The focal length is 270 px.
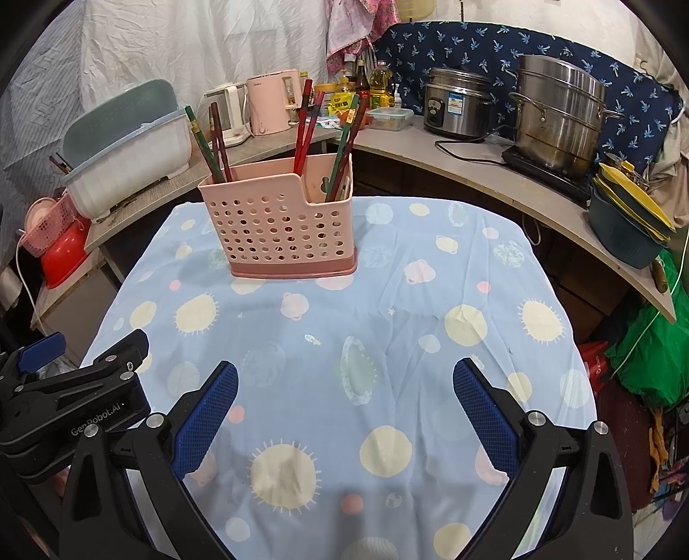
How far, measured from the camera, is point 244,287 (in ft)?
1.140

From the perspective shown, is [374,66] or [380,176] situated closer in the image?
[380,176]

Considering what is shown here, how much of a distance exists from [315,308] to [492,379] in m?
0.213

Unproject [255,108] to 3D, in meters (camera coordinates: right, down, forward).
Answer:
(-0.310, -0.617, 0.721)

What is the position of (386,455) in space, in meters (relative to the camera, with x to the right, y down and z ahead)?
(0.034, 0.142, 0.196)

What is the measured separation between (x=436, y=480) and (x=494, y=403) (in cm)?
16.2

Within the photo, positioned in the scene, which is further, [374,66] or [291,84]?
[374,66]

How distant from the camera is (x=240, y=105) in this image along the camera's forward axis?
2.168ft

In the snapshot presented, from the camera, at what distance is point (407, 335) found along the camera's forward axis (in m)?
0.276

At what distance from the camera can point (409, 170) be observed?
2.451 ft

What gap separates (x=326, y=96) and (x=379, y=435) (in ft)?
3.729

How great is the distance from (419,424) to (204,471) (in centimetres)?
20.8

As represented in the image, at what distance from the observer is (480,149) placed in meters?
0.706

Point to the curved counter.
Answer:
(473, 172)

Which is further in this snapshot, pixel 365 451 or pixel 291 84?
pixel 291 84

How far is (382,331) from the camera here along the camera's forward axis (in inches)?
11.16

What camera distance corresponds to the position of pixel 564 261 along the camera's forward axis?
514 millimetres

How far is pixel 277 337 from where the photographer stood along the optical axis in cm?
28.9
